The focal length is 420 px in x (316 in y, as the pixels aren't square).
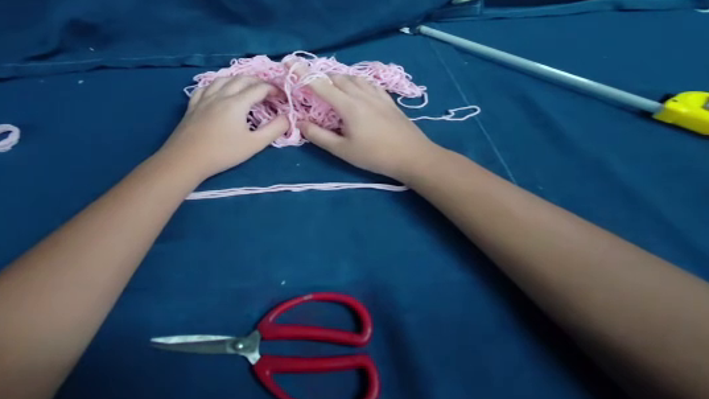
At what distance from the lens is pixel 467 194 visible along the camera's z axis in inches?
13.78

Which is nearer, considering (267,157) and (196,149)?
(196,149)

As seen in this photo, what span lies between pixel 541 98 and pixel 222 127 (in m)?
0.365

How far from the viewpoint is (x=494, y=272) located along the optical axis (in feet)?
1.219

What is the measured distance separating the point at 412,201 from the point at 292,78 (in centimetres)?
18.4

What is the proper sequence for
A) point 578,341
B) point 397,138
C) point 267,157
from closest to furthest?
point 578,341 < point 397,138 < point 267,157

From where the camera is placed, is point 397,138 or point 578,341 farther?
point 397,138

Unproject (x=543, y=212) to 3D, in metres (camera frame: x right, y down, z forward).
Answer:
(0.128, 0.006, 0.340)

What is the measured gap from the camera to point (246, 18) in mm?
448

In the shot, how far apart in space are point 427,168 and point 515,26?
1.463 feet

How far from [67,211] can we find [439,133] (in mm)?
379

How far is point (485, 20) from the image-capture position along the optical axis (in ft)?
1.991

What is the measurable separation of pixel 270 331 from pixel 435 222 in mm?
166

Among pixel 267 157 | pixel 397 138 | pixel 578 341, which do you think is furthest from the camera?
pixel 267 157

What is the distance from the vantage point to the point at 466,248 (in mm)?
381

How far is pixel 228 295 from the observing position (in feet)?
1.130

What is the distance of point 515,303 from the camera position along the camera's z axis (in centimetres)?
36.1

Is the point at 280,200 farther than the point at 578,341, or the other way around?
the point at 280,200

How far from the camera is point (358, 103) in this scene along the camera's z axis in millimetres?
377

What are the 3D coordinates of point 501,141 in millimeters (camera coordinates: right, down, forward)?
(146, -79, 452)

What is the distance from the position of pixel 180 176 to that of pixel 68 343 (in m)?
0.152

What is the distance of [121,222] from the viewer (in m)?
0.306

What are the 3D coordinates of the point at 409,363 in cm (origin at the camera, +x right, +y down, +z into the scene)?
(2.9, 12.7, 33.3)
